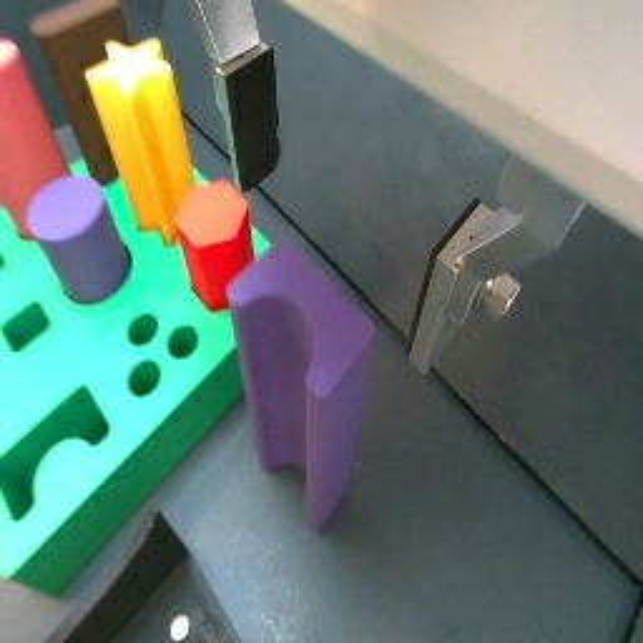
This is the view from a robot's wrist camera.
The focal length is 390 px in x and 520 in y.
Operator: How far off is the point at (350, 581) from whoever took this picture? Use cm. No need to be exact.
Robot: 26
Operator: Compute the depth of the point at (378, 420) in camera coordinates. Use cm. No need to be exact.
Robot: 31
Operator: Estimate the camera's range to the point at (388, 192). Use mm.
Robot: 340
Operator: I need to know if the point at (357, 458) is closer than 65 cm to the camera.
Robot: yes
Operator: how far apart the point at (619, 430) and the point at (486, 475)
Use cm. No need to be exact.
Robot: 9
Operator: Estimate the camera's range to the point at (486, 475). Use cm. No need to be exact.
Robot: 29
